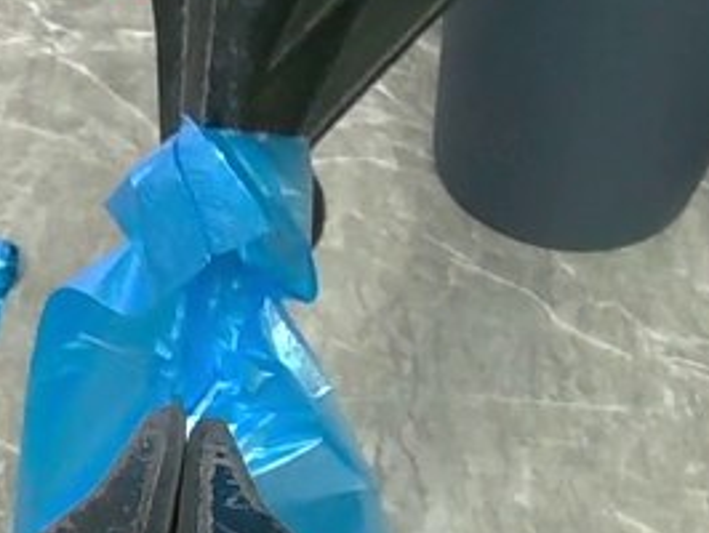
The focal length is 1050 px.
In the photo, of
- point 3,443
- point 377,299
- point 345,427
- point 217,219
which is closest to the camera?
point 217,219

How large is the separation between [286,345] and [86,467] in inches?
2.25

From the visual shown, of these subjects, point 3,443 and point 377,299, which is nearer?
point 3,443

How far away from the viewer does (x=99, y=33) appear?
0.72 m

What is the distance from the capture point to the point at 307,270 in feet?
0.58

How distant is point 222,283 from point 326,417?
3.1 centimetres

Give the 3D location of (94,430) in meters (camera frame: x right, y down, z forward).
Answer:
(-0.052, 0.033, 0.203)

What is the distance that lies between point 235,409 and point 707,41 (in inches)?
14.97

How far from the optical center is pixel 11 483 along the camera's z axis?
0.50 metres

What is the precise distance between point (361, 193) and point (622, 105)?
0.562ft

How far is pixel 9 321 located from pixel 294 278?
0.42 metres

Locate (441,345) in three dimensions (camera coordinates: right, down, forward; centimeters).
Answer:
(4.5, 4.3, 56.9)

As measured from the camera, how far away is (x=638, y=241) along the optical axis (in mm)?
622

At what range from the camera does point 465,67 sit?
0.56 m

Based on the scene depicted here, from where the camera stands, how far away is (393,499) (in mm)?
508

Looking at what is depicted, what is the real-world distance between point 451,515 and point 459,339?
0.10m

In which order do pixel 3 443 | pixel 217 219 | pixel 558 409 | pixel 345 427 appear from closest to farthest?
pixel 217 219
pixel 345 427
pixel 3 443
pixel 558 409

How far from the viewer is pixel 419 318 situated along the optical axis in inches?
22.82

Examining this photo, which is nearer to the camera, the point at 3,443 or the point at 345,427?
the point at 345,427

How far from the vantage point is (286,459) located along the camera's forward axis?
183mm

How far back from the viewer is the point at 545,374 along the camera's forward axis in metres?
0.56

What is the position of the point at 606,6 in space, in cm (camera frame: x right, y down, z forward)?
(10.9, -11.4, 47.9)

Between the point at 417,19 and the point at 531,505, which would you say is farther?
the point at 531,505
